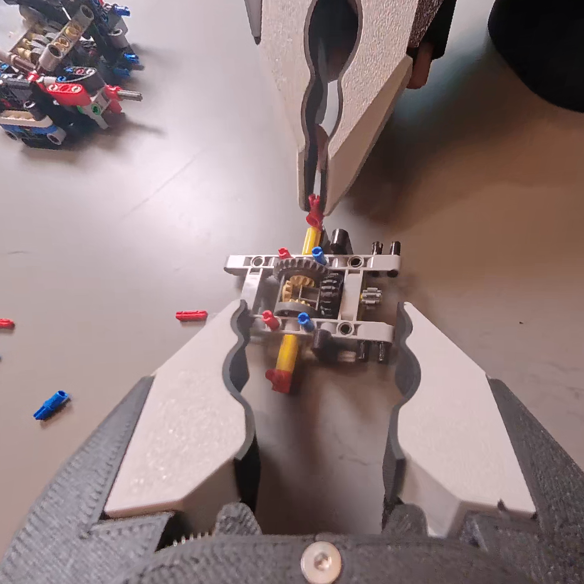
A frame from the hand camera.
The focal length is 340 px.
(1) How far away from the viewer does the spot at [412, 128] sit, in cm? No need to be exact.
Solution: approximately 21 centimeters
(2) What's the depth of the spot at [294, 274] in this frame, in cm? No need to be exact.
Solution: approximately 15 centimeters
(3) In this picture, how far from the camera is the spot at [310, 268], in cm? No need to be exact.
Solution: approximately 15 centimeters
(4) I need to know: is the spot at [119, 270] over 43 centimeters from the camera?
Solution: no
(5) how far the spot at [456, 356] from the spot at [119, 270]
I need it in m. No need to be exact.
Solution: approximately 0.18 meters
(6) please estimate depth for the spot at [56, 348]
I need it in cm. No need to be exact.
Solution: approximately 18 centimeters
